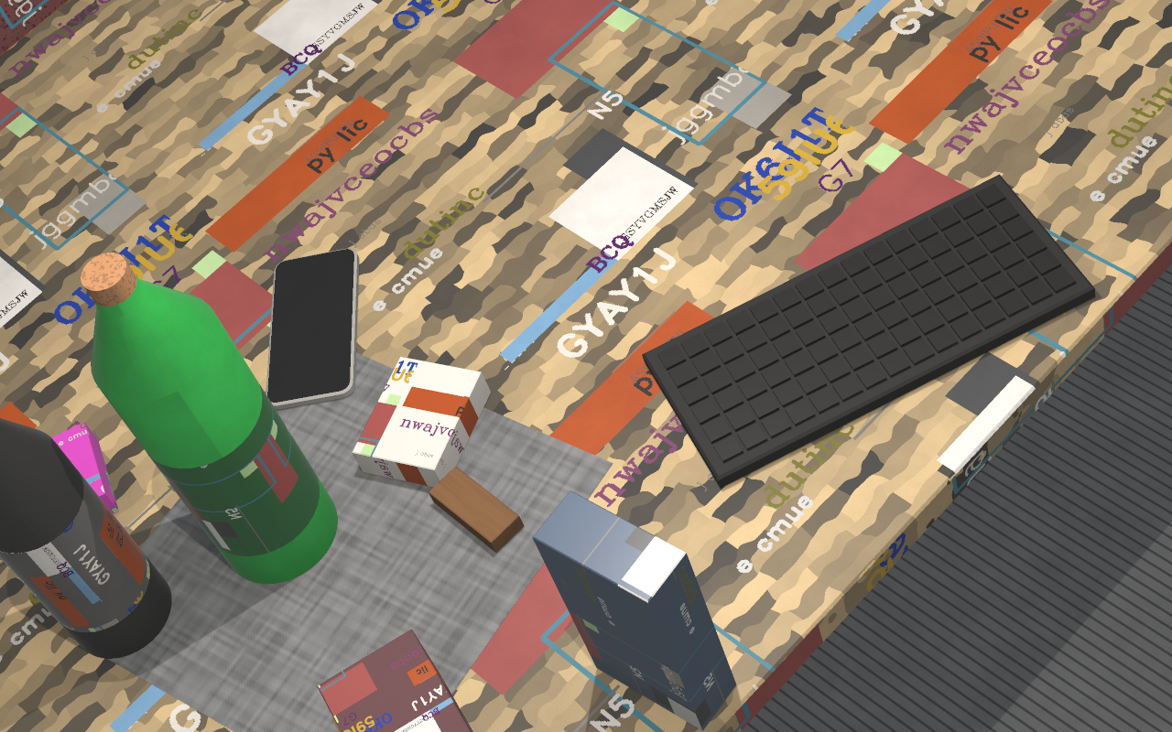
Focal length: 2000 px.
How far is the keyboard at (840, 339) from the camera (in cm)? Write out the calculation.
Physical span ≈ 30.1 cm
Opposite edges: (680, 421), (1048, 233)
Span in the image = √((1048 − 680)² + (421 − 233)²) = 413 px
Depth = focal length × physical span ÷ span in the image = 2000 × 30.1 ÷ 413 = 145.8 cm
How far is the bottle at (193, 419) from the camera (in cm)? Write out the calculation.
Physical span ≈ 8.6 cm
Opposite edges: (147, 453), (254, 375)
Span in the image = √((254 − 147)² + (453 − 375)²) = 132 px
Depth = focal length × physical span ÷ span in the image = 2000 × 8.6 ÷ 132 = 130.3 cm
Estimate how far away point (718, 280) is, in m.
1.516
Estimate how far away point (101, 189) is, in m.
1.735
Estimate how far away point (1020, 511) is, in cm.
214.5
